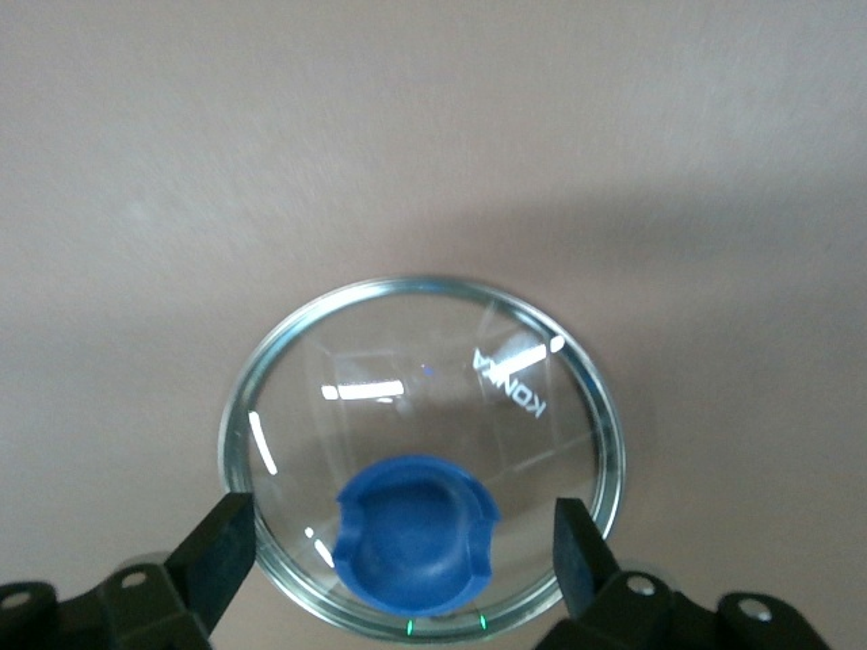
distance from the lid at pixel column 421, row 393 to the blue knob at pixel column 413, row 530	61 millimetres
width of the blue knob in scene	52 millimetres
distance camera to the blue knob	178 millimetres
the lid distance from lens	223 millimetres
